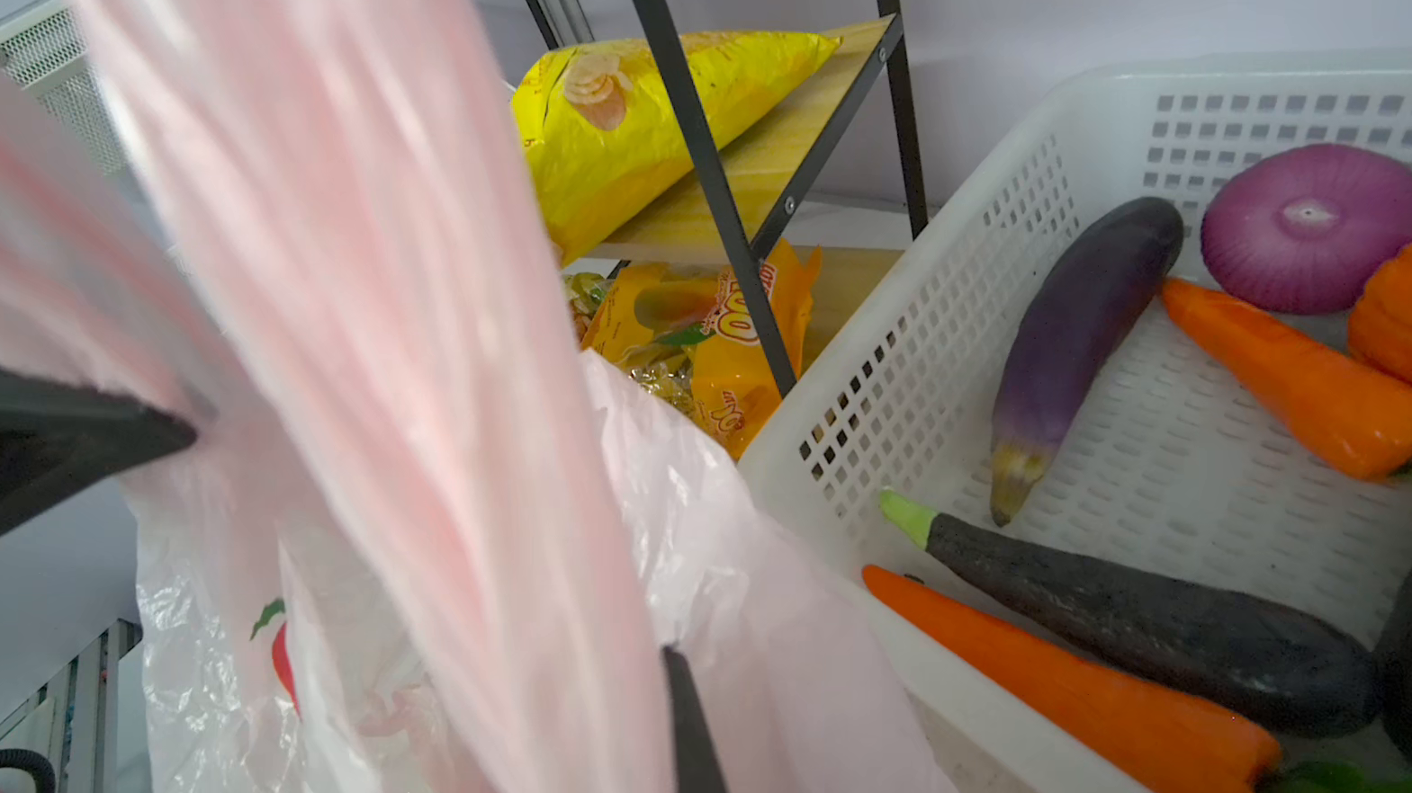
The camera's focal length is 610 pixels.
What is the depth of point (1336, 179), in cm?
27.0
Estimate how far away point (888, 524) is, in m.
0.308
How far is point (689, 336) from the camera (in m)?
0.384
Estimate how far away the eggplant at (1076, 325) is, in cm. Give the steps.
Real span ≈ 17.5 cm
Endpoints: (992, 462), (1155, 198)
Span in pixels = √((1155 - 992)² + (462 - 198)²) = 310 px
Depth = focal length · real span / span in pixels = 610 · 17.5 / 310 = 34.4 cm
